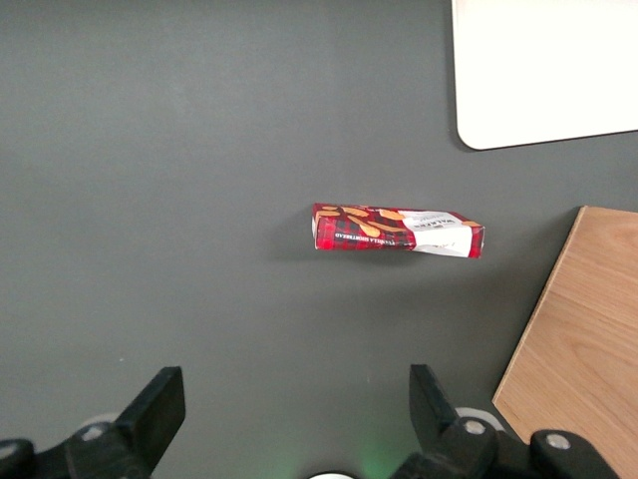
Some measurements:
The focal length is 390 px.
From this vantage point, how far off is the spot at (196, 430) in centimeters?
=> 63.8 cm.
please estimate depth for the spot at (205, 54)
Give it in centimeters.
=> 50.8 cm.
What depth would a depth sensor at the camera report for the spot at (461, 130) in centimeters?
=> 54.4 cm.
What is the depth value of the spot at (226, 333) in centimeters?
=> 60.1 cm.
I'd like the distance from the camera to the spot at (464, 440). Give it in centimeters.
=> 9.8 cm.
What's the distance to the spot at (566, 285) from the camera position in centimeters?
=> 56.7 cm.
